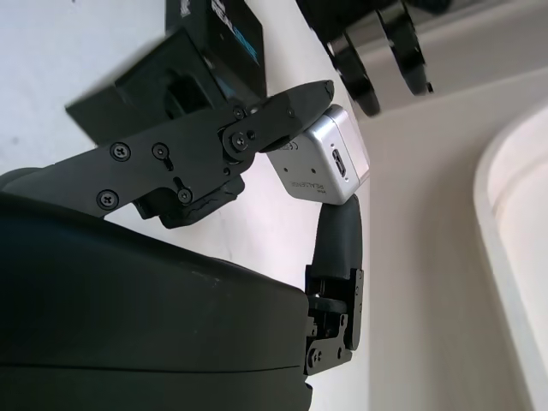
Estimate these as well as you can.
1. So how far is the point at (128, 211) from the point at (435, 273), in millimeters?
roughly 700 mm
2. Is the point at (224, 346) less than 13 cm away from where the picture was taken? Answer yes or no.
yes
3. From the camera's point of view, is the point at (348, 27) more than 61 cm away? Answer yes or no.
no
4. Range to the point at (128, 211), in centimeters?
roughly 20.2 cm
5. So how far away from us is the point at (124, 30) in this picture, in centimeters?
roughly 21.9 cm
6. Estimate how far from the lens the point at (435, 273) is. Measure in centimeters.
roughly 73.5 cm
